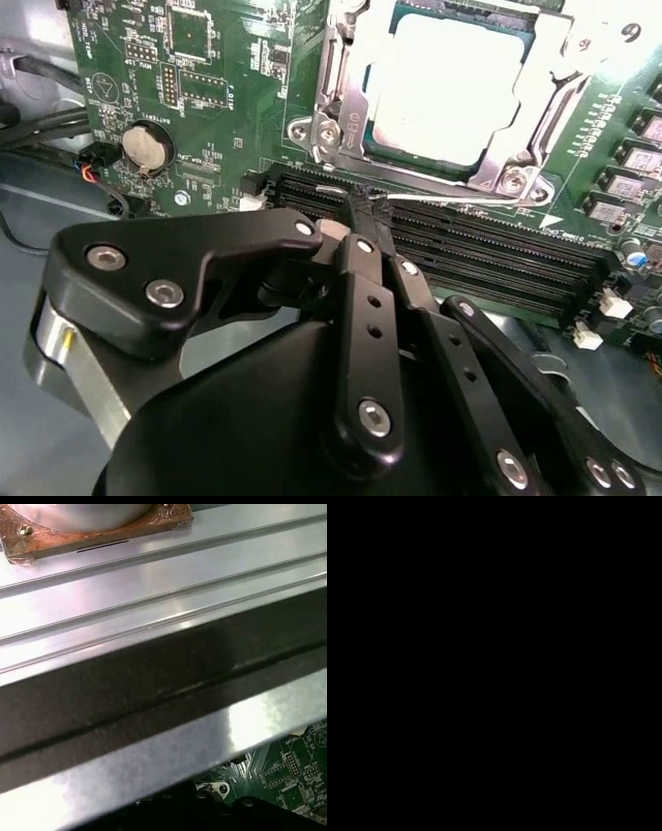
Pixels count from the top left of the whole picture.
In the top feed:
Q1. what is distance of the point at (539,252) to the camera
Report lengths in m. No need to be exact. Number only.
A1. 0.17

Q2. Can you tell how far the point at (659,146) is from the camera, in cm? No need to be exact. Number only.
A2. 13

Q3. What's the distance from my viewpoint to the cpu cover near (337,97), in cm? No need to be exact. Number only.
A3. 14

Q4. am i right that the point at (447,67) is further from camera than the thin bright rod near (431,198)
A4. No

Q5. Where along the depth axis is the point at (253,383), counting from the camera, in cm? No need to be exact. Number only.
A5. 7

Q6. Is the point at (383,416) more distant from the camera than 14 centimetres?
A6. No

